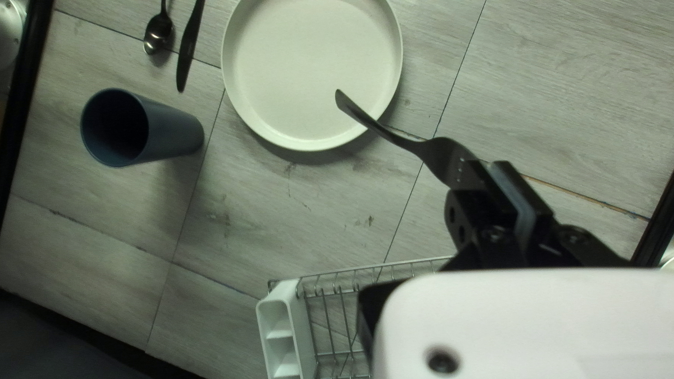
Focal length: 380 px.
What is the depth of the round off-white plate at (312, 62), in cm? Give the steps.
True span: about 24.8 cm
Edge pixels: (223, 75), (400, 75)
Span in the image = 400 - 223 = 177 px
Depth = focal length * true span / span in the image = 380 * 24.8 / 177 = 53.2 cm
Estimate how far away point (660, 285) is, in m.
0.078
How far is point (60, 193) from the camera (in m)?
0.621
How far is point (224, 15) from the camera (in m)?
0.550
